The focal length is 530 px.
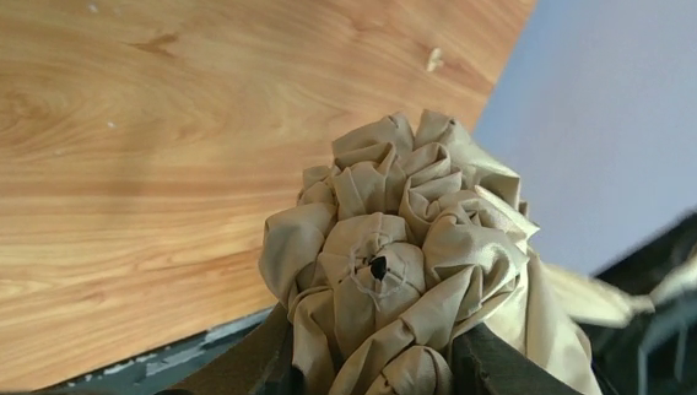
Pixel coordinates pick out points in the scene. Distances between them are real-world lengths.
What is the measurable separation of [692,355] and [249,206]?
0.919 feet

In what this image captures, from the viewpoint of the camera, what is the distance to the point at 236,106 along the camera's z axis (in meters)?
0.320

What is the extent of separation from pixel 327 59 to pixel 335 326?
291mm

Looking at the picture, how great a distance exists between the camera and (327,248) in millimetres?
111

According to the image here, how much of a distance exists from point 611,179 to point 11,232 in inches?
25.30

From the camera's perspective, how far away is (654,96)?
2.081ft

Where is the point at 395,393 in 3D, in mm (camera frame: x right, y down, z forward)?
(8, 34, 89)

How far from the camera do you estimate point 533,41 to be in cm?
70.4

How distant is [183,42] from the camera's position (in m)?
0.268

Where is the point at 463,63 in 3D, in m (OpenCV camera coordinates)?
(0.122, -0.142, 0.564)

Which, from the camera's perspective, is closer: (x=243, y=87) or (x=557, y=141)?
(x=243, y=87)

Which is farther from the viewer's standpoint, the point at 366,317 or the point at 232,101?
the point at 232,101

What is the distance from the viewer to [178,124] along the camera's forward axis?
29.1 centimetres

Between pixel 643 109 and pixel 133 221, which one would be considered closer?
pixel 133 221

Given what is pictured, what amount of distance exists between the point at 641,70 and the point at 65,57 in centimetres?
64.1

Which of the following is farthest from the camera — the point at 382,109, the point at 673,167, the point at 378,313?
the point at 673,167

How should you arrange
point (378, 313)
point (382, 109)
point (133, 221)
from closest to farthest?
point (378, 313) < point (133, 221) < point (382, 109)

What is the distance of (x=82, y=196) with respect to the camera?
0.263 m

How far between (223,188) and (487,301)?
10.36 inches

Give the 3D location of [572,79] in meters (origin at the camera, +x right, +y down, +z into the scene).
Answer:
(0.292, -0.154, 0.681)

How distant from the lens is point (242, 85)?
315 mm

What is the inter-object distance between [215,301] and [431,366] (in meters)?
0.332

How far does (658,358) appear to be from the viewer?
223mm
